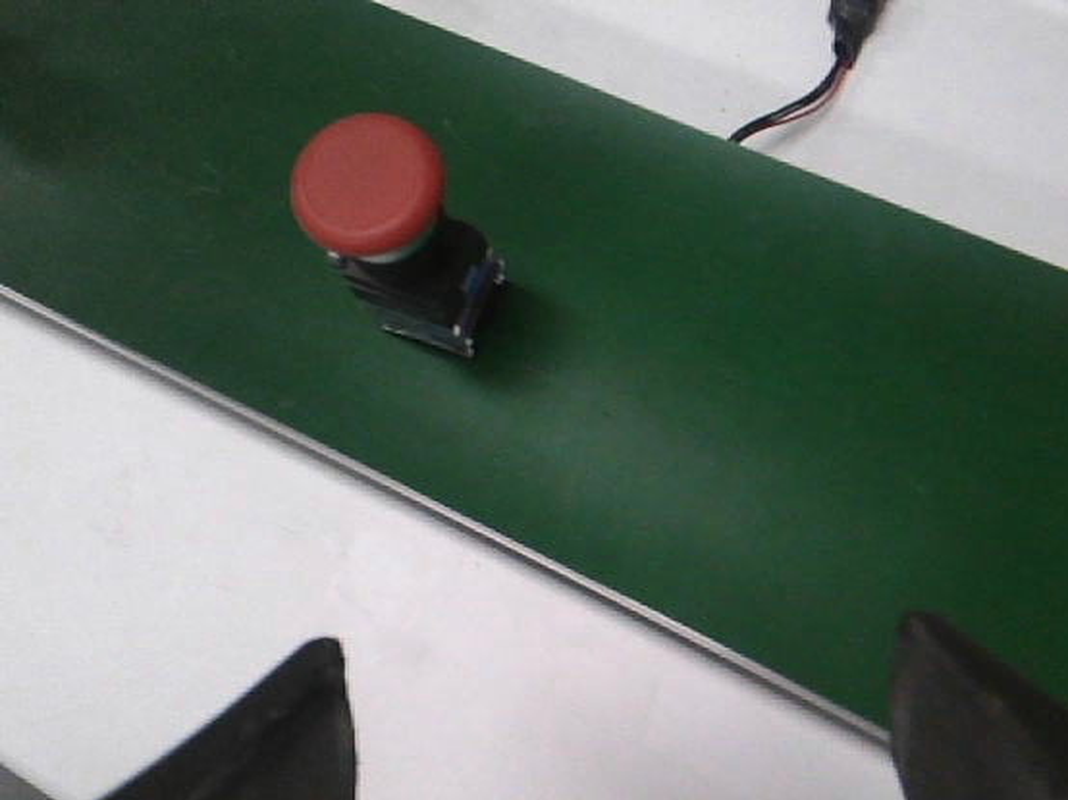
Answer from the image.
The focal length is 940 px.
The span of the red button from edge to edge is 1.3 inches.
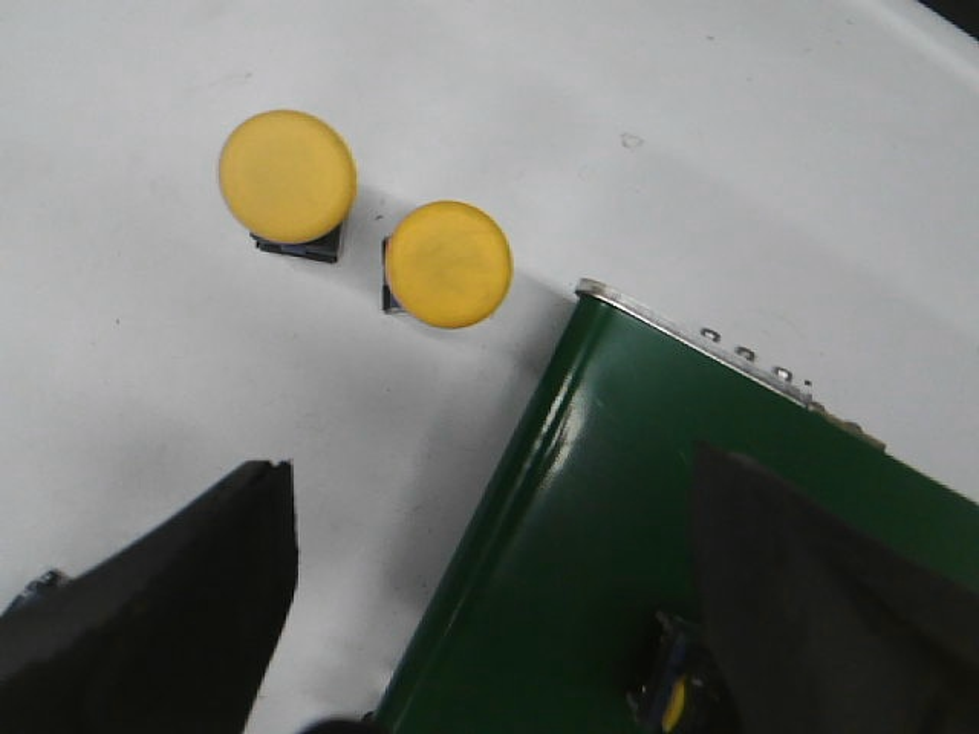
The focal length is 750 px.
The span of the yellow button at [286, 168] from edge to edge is 1.5 inches.
